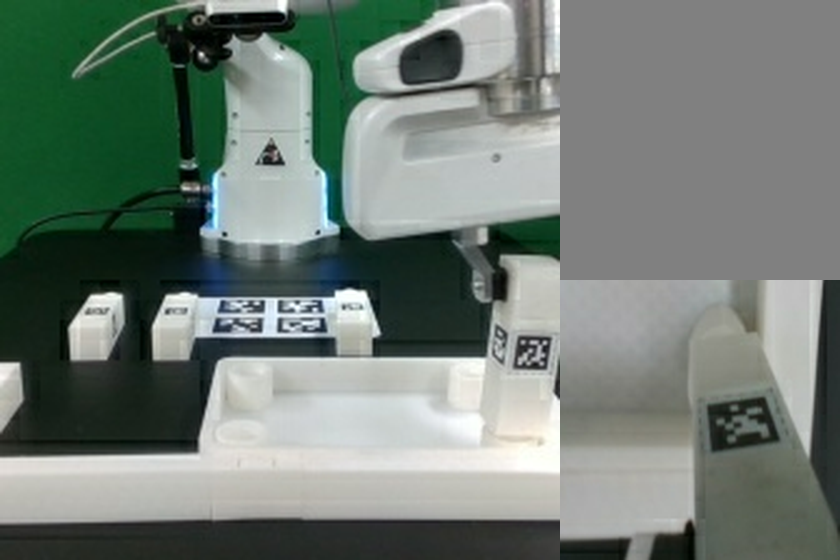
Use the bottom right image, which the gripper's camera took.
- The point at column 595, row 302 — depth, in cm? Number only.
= 18.0
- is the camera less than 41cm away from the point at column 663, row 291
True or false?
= true
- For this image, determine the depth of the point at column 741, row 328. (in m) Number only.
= 0.168
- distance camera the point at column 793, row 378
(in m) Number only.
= 0.161
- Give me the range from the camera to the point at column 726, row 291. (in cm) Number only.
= 17.7
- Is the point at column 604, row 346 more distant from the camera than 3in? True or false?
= true
